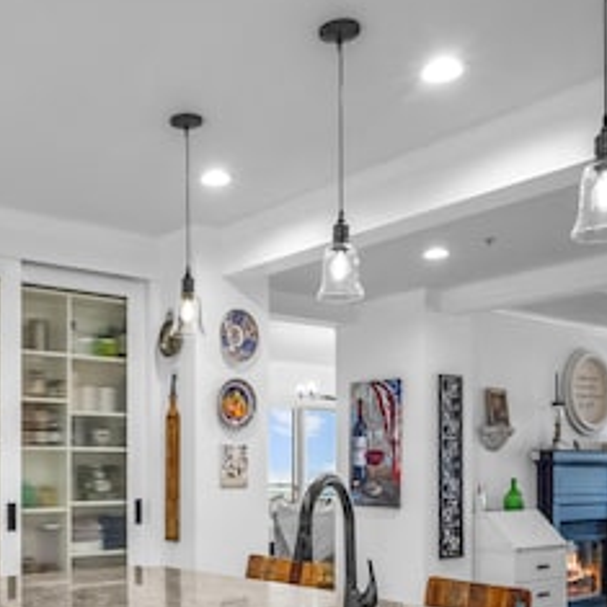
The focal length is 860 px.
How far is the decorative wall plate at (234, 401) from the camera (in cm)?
495.5
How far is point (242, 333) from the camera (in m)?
4.992
